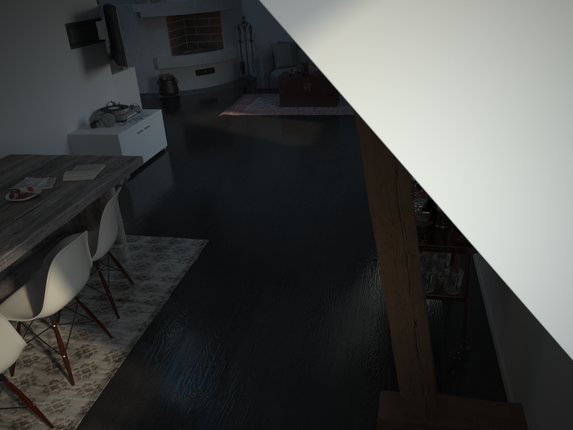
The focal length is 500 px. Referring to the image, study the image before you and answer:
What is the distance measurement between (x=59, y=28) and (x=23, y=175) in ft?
8.13

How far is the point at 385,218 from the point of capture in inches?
69.6

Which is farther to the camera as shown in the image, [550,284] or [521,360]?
[521,360]

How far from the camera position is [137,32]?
9.25 m

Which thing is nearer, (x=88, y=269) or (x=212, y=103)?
(x=88, y=269)

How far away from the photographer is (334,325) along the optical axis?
9.85 feet

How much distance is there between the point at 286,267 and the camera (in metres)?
3.63

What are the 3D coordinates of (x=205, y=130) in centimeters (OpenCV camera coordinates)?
(-115, -120, 705)

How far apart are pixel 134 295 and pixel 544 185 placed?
3.04 meters

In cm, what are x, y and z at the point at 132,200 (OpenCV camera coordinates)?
(-152, -15, 492)

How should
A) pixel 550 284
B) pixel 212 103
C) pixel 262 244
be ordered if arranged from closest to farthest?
pixel 550 284
pixel 262 244
pixel 212 103

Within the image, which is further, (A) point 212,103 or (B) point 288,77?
(A) point 212,103

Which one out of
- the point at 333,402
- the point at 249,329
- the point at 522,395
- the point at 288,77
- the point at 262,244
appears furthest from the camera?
the point at 288,77

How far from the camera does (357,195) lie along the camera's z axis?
4721 millimetres

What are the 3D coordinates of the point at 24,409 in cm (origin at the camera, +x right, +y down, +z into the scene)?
(-134, 99, 253)

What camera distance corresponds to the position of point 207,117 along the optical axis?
767 cm

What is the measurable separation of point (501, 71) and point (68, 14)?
18.4 ft

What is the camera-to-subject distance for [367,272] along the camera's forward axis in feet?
11.5

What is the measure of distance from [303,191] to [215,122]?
3.00m

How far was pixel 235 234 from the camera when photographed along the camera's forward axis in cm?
414

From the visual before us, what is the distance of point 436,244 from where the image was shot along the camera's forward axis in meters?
2.40

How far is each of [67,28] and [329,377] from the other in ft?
15.3

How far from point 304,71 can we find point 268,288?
206 inches
